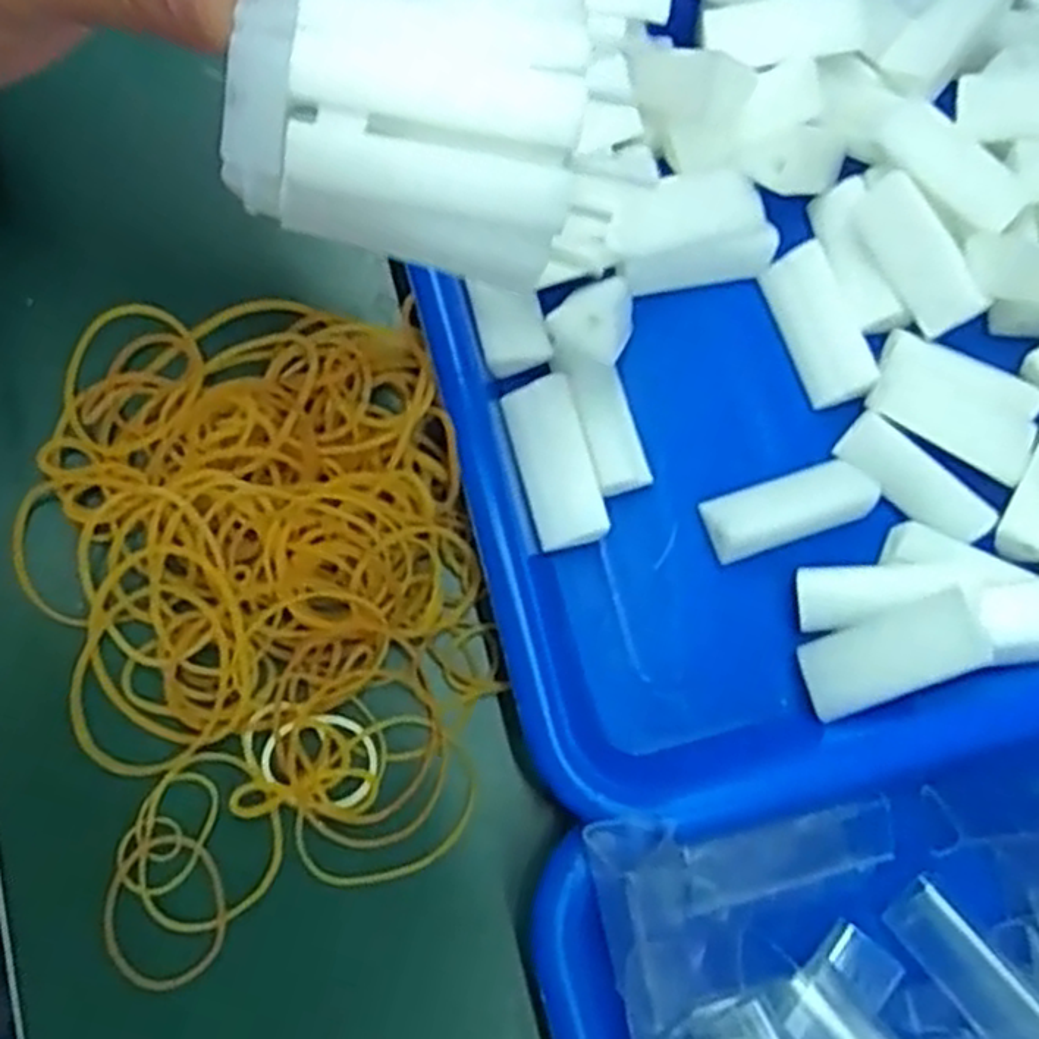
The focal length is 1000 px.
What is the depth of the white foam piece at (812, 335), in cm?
29.5
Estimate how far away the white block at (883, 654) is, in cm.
25.6
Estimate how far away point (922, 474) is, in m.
0.281
